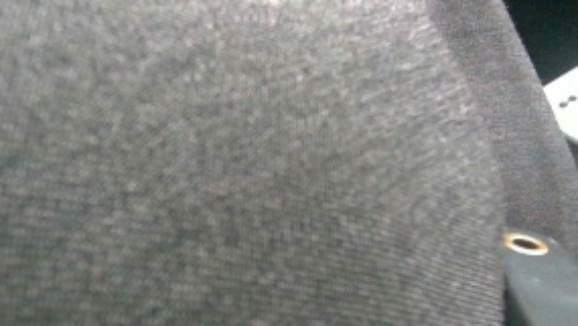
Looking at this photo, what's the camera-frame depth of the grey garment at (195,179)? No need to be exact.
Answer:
56 mm
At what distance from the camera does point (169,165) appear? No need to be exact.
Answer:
55 mm
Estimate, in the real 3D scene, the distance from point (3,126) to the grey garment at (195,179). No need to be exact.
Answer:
24 mm
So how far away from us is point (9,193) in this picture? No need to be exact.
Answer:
47 mm
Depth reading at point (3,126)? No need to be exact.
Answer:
48 mm
